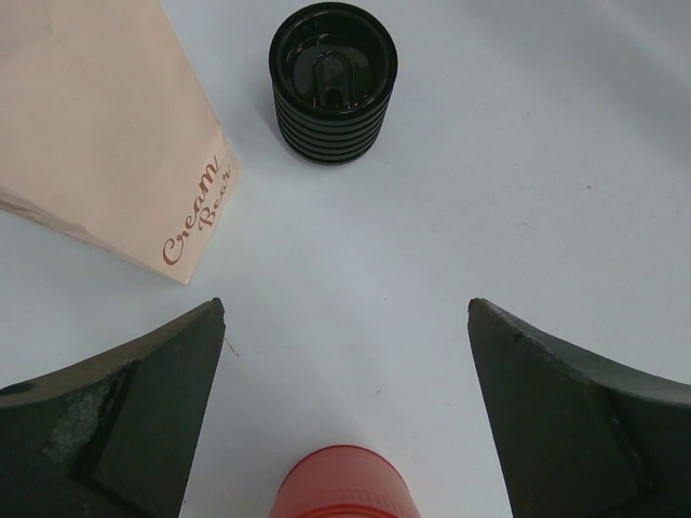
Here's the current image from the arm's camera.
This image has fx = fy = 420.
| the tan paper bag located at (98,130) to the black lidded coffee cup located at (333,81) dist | 17.1 cm. |
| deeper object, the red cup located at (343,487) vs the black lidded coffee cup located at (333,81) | The black lidded coffee cup. |
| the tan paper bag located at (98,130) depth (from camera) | 18.6 cm. |
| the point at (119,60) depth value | 18.2 cm. |
